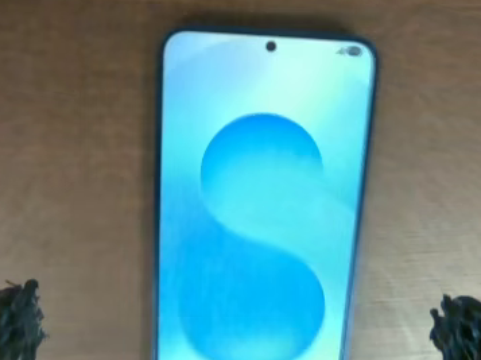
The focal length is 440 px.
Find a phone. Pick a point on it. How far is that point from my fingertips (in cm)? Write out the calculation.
Where the fingertips would meet: pixel (243, 316), depth ≈ 9.5 cm
Phone: pixel (266, 99), depth ≈ 15.0 cm
Ahead = object depth - fingertip depth = 15.0 - 9.5 = 5.5 cm
Right of the fingertips ≈ 0.7 cm
Down from the fingertips ≈ -5.5 cm
Straight-line distance = √(ahead² + right² + down²) = √(5.5² + 0.7² + (-5.5)²) = 7.8 cm
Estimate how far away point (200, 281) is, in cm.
16.3
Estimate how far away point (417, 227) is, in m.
0.173
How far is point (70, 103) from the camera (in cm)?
15.5
